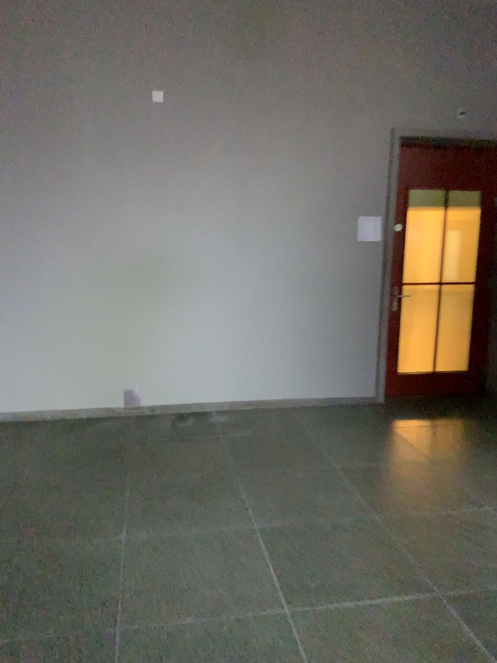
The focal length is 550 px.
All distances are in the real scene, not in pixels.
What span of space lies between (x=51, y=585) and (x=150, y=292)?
2635 mm

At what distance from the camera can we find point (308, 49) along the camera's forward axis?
4.54 meters

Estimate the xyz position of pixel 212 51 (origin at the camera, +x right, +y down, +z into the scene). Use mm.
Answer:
(-281, -2174, 4418)

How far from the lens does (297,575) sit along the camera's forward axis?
8.28 feet

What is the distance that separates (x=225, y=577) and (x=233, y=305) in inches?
104

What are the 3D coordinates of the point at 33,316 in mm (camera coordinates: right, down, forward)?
(-1742, -67, 4508)

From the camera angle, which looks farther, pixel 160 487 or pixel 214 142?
pixel 214 142

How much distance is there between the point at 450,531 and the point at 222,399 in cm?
241

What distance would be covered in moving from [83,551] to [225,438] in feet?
5.55

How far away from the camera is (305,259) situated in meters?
4.83

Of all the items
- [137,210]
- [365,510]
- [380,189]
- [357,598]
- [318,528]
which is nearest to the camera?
[357,598]

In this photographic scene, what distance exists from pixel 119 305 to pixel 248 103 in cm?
198

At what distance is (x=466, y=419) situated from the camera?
4688 mm

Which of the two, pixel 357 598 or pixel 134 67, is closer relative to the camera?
pixel 357 598

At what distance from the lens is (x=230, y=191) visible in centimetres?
463

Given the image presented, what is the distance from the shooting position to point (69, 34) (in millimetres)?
4219

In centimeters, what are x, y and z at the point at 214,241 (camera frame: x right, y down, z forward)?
(-28, -70, 468)

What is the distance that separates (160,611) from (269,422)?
2413 mm

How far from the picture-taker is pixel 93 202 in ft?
14.6

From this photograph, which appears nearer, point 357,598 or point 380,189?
point 357,598

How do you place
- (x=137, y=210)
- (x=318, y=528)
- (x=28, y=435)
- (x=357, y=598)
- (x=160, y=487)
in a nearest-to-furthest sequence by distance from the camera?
(x=357, y=598) → (x=318, y=528) → (x=160, y=487) → (x=28, y=435) → (x=137, y=210)

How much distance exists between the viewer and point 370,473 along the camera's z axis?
3.59 meters

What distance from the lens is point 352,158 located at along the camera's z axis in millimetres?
4758
